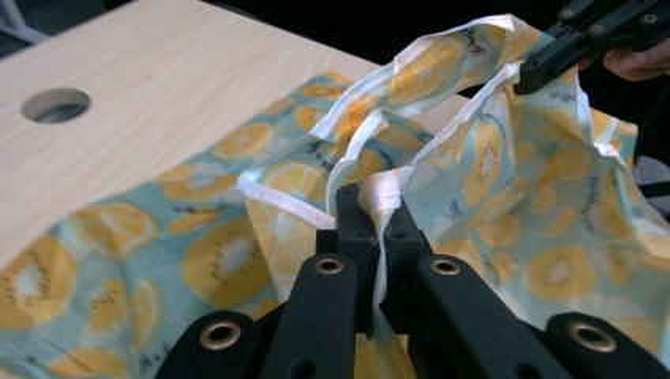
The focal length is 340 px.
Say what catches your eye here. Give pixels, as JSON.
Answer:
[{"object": "bag", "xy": [506, 158]}]

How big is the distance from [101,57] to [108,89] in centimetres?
5.6

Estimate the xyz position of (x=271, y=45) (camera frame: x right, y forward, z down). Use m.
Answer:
(-0.079, 0.422, -0.179)

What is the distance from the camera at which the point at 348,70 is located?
16.48 inches

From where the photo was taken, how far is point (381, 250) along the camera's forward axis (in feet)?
0.269

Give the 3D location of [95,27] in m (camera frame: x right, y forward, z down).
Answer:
(-0.265, 0.377, -0.180)

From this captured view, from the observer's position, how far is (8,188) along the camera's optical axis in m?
0.237

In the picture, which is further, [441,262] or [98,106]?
[98,106]

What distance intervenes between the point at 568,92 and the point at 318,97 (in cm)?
19.8

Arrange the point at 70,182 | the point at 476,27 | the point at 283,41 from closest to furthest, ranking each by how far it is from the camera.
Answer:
the point at 476,27
the point at 70,182
the point at 283,41

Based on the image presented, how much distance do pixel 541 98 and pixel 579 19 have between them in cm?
4.8

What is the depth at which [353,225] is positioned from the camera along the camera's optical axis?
3.50 inches

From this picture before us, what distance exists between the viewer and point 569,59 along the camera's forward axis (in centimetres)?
19.7

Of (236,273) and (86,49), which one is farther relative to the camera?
(86,49)

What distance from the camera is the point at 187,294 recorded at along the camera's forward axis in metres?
0.175

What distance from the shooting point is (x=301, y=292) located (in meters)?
0.064

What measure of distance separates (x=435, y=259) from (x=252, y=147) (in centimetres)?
21.7

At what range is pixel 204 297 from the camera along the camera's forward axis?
0.177 meters
